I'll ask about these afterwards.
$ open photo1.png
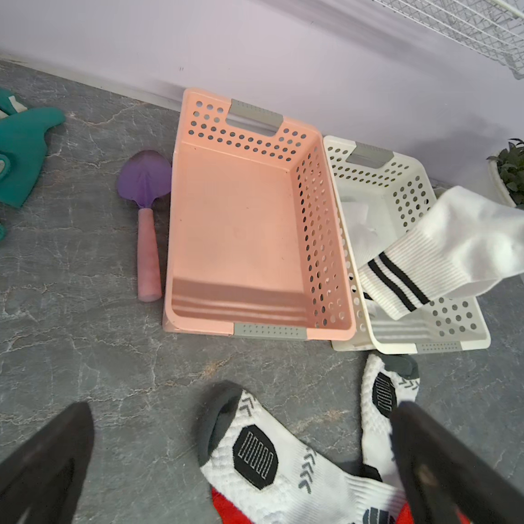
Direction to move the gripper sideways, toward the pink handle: left.
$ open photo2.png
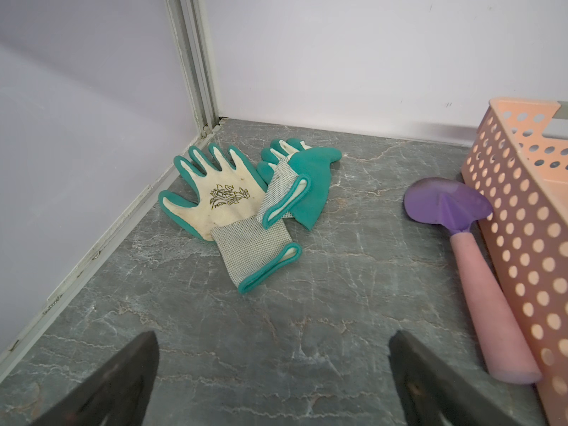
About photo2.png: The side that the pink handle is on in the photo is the right.
